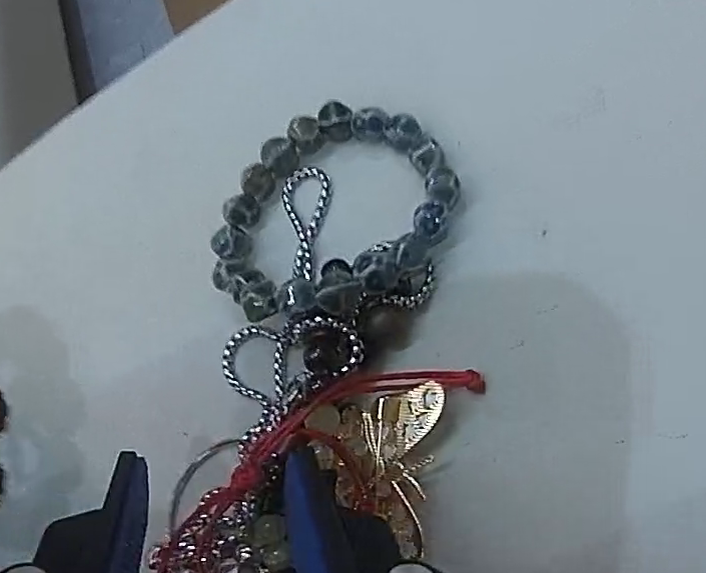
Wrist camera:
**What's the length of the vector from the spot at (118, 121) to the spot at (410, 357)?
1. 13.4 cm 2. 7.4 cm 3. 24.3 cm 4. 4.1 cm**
1

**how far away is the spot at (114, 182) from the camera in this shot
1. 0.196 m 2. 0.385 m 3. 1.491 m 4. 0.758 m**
1

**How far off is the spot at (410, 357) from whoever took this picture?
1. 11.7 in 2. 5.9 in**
2

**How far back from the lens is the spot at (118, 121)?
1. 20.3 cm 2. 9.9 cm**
1

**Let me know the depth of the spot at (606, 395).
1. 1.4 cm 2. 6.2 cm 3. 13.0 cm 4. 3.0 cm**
3

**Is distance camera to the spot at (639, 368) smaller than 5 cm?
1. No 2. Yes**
1

